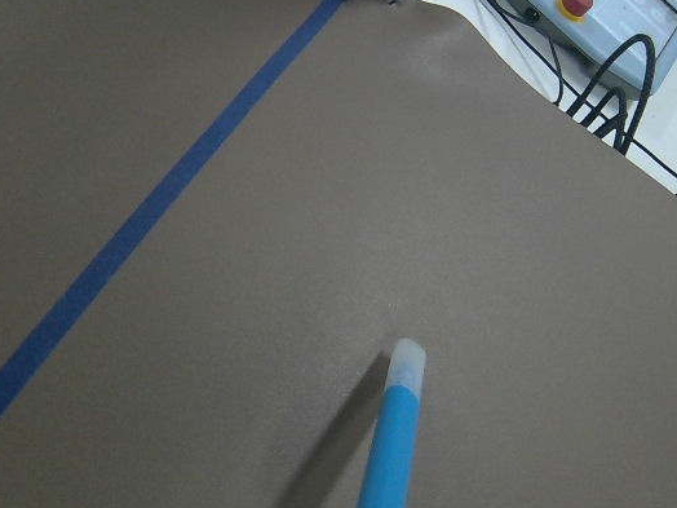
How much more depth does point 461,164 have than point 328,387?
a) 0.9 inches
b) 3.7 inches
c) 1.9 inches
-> b
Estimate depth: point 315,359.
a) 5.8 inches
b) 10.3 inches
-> b
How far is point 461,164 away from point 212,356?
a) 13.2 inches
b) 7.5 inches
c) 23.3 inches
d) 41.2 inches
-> b
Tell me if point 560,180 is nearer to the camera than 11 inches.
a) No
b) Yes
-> a
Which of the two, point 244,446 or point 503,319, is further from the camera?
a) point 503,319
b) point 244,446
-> a
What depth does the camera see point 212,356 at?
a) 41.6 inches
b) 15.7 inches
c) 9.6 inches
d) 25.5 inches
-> c
